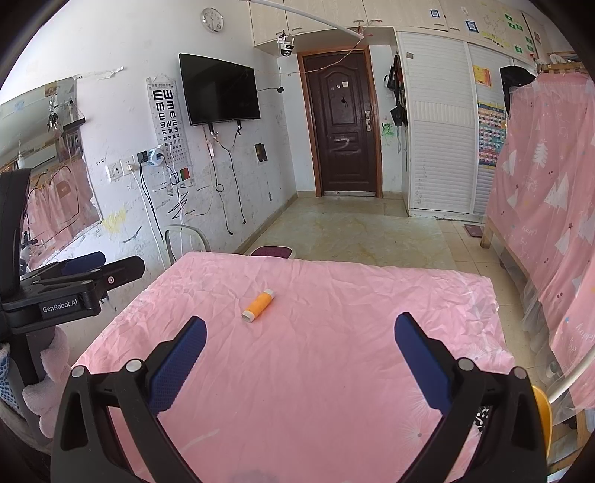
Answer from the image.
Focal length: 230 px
Query: Please give distance of the spot at (x=396, y=375) from the spot at (x=227, y=236). Measure in cm.
Result: 173.2 cm
Query: Depth of the spot at (x=299, y=302) from the viewer (cm)?
Result: 30.7 cm
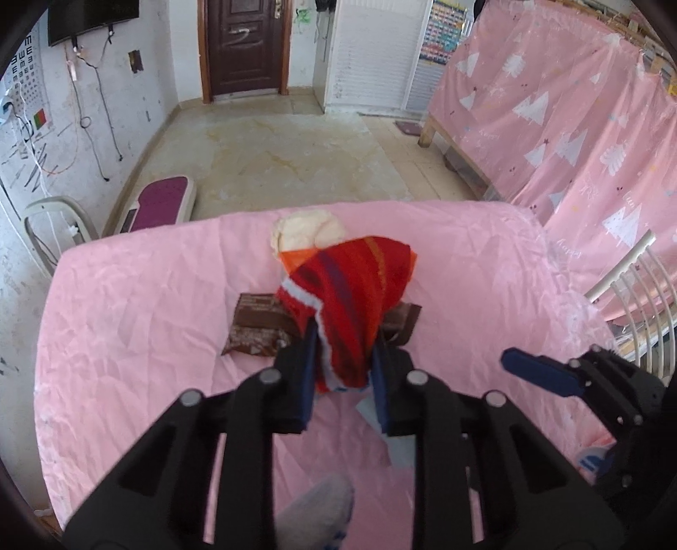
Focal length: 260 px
Query: Please give distance of the spot at (x=450, y=442) from the spot at (x=254, y=85). Measure in cm.
Result: 293.9 cm
Query: Depth of the spot at (x=205, y=192) from the viewer (cm)?
Result: 129.4 cm
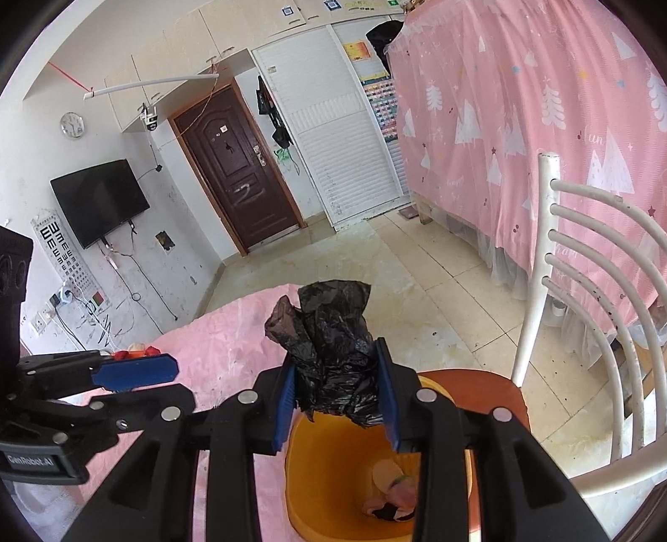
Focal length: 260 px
Query: Please give distance of the spot at (x=116, y=329) from the spot at (x=183, y=457). Measure in cm.
Result: 174.4 cm
Query: Depth of the spot at (x=228, y=285) from the viewer (cm)?
Result: 255.7 cm
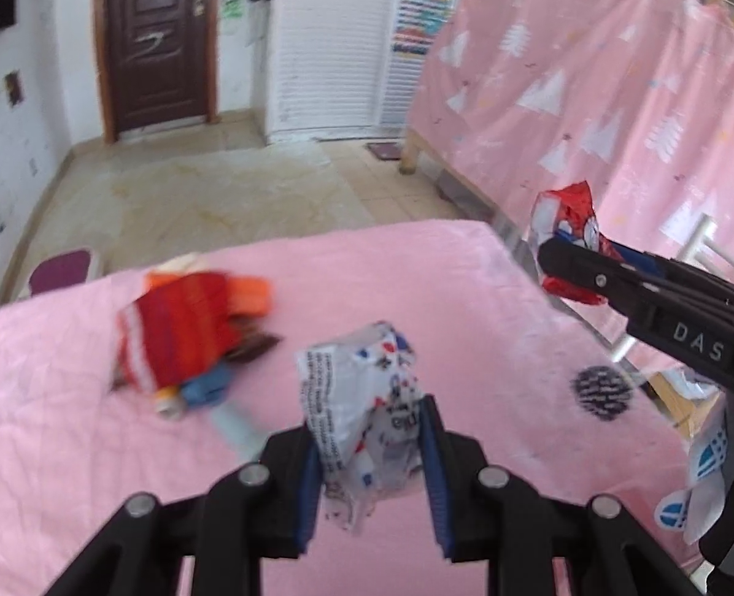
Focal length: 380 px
Query: Please give distance of the spot at (x=221, y=26) from the spot at (x=476, y=352). Measure in cm.
Result: 282.5 cm
Query: Depth of the spot at (x=377, y=92) from the viewer (cm)?
Result: 228.8 cm
